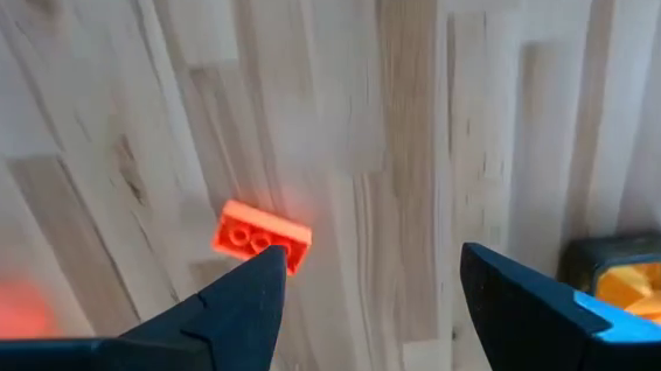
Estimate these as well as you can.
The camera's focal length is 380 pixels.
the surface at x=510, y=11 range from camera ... 23 cm
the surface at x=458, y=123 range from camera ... 26 cm
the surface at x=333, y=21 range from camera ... 24 cm
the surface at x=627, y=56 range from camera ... 25 cm
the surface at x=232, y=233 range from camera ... 27 cm
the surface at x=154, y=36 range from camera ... 24 cm
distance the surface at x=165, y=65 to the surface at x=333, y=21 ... 11 cm
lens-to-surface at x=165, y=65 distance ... 24 cm
